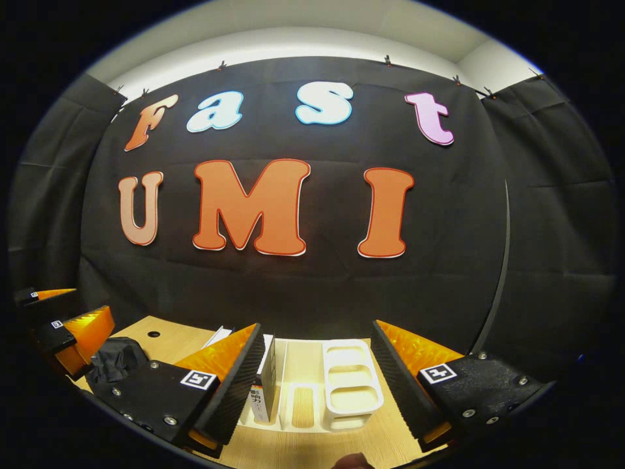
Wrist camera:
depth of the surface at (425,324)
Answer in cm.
67.1 cm.
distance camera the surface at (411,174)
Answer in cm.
60.7 cm.
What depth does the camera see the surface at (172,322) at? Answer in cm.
68.7 cm.
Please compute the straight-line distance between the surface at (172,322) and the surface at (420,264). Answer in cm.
103.0 cm.
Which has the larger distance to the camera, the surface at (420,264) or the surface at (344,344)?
The surface at (420,264).
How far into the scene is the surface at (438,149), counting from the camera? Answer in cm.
60.7 cm.
